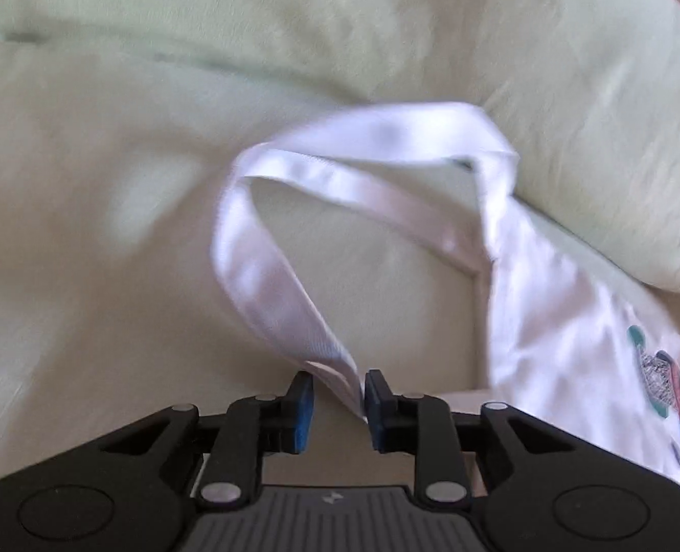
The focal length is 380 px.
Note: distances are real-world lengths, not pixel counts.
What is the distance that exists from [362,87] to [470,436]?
0.44 metres

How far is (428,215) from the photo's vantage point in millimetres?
255

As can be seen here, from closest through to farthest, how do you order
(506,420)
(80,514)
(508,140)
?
(80,514) < (506,420) < (508,140)

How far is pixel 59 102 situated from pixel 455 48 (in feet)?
1.32

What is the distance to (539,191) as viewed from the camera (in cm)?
44.6

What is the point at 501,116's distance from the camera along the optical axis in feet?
1.34

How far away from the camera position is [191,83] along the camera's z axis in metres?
0.28

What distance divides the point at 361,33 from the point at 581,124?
28.9cm

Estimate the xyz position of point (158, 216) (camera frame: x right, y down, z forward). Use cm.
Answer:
(-9.1, -3.1, 17.6)

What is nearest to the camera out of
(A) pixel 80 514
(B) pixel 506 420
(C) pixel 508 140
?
(A) pixel 80 514

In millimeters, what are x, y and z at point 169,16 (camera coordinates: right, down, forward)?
(-219, -342, 377)

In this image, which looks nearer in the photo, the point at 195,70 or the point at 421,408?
the point at 421,408

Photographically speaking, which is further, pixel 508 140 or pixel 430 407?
pixel 508 140

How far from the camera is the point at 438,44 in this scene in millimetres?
375

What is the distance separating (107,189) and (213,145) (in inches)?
3.10

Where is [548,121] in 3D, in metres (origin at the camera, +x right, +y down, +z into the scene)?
(0.254, -0.193, 0.393)

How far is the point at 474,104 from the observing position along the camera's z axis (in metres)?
0.41

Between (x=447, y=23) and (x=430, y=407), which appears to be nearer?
(x=430, y=407)

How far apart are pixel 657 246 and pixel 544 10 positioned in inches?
15.07

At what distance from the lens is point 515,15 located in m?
0.33

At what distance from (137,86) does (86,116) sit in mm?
66

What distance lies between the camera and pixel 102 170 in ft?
0.59

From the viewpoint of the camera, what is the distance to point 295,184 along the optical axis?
23.1cm
